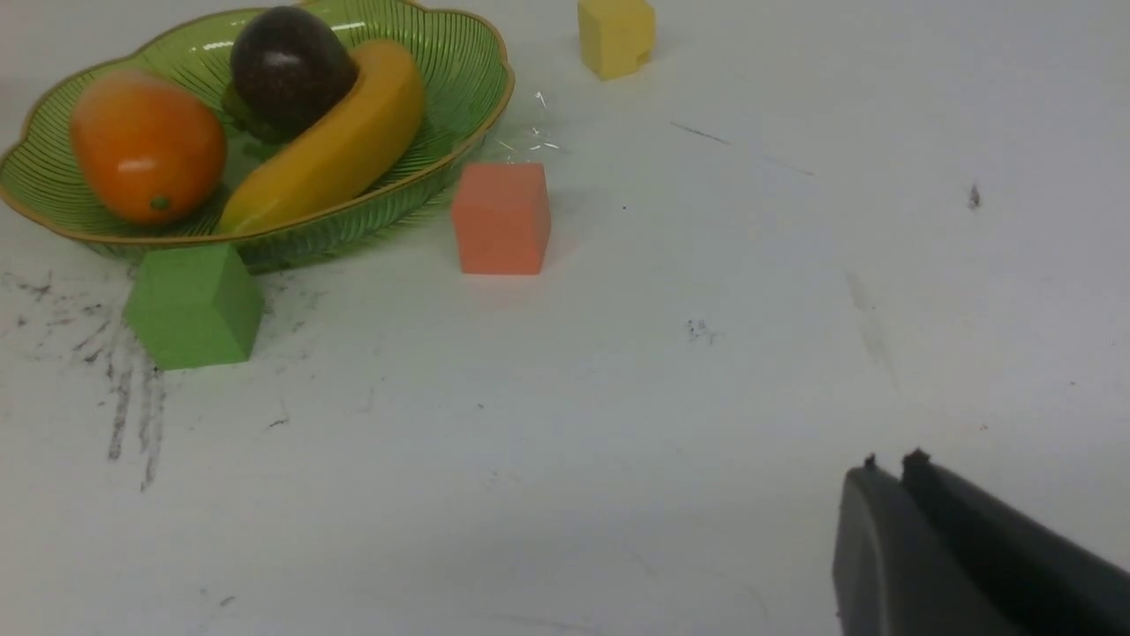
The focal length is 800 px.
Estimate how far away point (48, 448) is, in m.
0.300
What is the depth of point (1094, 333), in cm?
30.0
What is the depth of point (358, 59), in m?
0.441
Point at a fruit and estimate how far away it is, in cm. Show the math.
Position in the image: (146, 131)
Edges: (87, 87), (202, 202)
Apparent span = sqrt((202 - 87)^2 + (202 - 87)^2) = 163 px
Actual span: about 7.6 cm
Distance = focal length * actual span / apparent span = 800 * 7.6 / 163 = 37.3 cm
